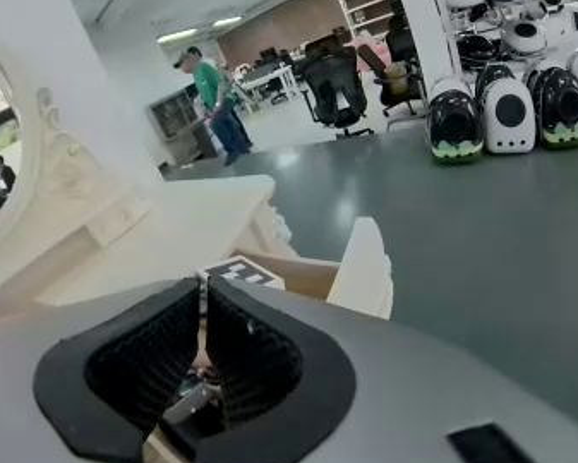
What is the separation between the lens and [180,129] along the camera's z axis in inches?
135.96

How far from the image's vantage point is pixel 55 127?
1.327 feet

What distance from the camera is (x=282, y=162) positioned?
251.6cm

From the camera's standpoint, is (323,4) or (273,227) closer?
(273,227)

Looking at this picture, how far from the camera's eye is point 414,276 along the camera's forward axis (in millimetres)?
1145

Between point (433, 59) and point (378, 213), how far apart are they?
1207 mm

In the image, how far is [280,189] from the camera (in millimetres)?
2100

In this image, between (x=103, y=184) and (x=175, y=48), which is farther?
(x=175, y=48)

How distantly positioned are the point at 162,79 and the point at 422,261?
3885 millimetres

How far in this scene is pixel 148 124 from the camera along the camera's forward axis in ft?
10.03

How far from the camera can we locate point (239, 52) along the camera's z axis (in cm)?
452.7

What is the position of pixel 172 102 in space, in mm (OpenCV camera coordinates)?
(-1667, -1899, 3242)

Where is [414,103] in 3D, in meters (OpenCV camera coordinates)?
(1.548, -1.368, 2.856)

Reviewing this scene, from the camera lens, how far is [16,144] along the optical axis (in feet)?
1.15

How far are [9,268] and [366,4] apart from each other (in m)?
6.09

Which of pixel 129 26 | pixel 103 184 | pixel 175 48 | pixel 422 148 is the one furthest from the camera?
pixel 175 48

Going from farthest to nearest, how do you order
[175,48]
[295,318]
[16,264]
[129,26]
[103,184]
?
1. [175,48]
2. [129,26]
3. [103,184]
4. [16,264]
5. [295,318]

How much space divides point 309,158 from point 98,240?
6.942 ft

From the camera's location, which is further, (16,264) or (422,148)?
(422,148)

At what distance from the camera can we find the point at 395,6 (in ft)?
12.62

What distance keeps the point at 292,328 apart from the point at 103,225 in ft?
1.83

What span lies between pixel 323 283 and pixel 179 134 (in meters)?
3.72

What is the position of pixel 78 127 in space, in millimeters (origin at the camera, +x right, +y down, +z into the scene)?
(-513, -237, 461)
